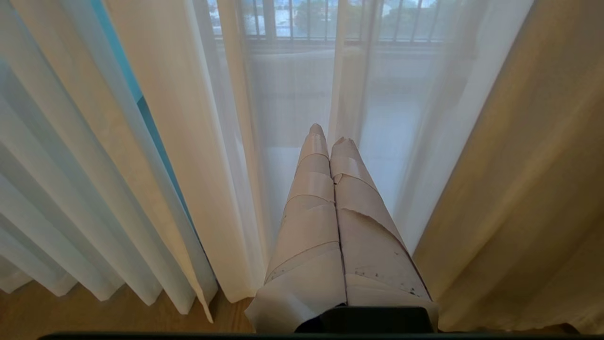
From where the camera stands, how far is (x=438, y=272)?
1.024 meters

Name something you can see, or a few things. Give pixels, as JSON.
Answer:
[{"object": "sheer panel", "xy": [293, 94]}]
